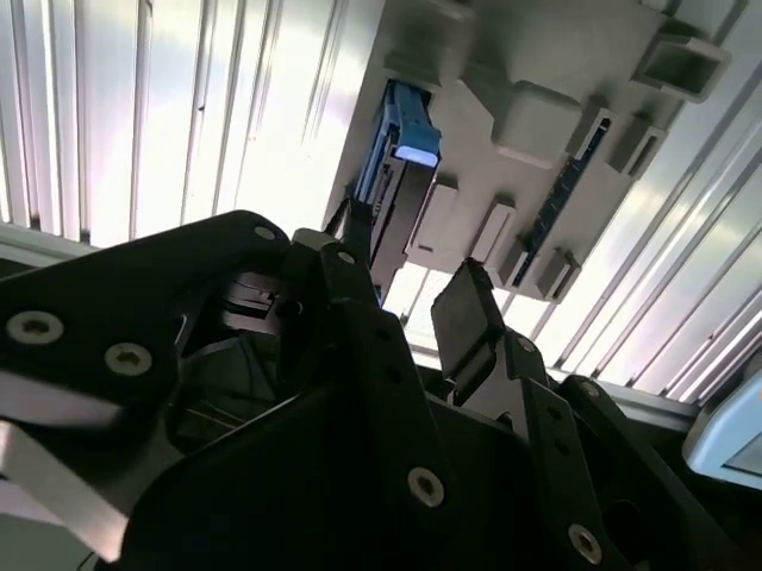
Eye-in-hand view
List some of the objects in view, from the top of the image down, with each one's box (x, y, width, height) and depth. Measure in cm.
- blue black connector: [354, 81, 87, 124]; 18.5 cm
- light blue plastic device: [683, 356, 79, 133]; 44.9 cm

